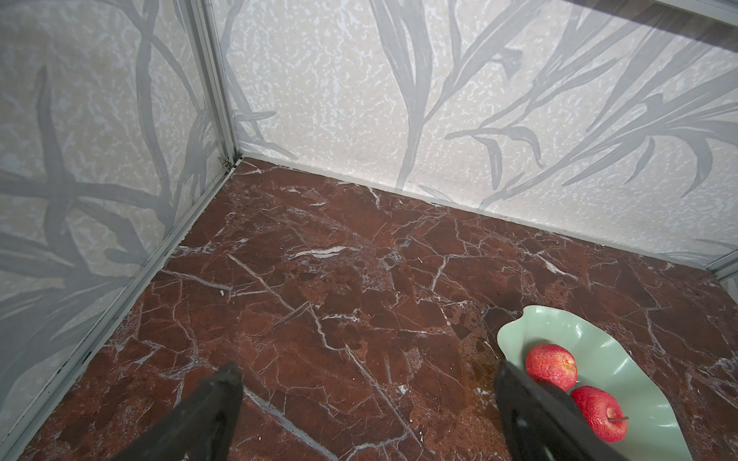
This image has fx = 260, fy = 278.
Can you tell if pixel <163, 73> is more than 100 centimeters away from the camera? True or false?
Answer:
false
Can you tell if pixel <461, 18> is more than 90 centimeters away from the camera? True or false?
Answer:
false
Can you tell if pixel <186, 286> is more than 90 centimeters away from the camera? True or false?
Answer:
false
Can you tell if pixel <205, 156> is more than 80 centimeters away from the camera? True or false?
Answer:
false
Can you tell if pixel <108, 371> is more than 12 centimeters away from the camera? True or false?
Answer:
true
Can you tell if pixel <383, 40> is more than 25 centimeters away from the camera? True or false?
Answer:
true
